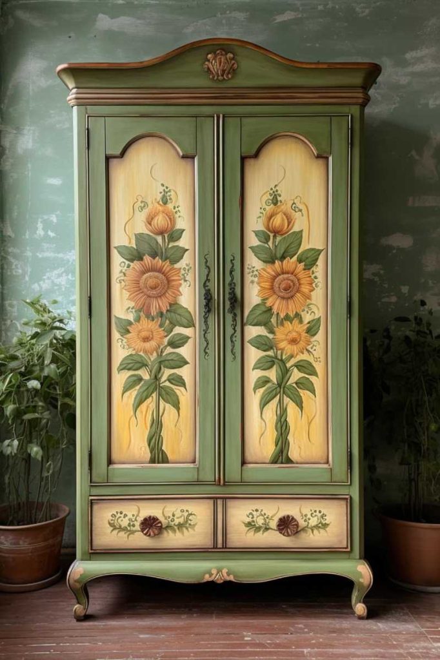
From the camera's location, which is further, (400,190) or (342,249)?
(400,190)

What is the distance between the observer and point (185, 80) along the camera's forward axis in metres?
2.47

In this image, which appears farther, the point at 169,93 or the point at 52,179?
the point at 52,179

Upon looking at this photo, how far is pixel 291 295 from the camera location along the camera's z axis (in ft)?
8.30

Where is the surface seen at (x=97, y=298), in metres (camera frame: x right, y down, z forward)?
(-0.51, -0.13, 2.52)

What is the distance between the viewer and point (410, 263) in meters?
3.20

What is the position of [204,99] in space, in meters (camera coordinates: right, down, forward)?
(-0.06, -0.94, 2.48)

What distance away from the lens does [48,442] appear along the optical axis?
289cm

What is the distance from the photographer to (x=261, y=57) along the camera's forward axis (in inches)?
96.9

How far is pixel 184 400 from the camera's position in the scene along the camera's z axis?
2.55 metres

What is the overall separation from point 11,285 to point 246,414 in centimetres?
152

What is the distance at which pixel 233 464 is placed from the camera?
2531mm

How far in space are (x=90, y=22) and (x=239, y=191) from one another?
146 cm

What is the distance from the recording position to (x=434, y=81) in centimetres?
317

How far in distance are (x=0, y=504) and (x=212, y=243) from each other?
6.04 ft

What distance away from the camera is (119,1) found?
318 centimetres

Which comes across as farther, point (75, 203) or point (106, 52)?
point (106, 52)

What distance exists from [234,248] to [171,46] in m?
1.37

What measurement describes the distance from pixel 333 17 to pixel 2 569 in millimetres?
3218

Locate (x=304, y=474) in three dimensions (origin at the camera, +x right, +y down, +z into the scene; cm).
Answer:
(35, 60, 252)

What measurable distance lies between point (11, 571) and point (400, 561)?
1827 mm
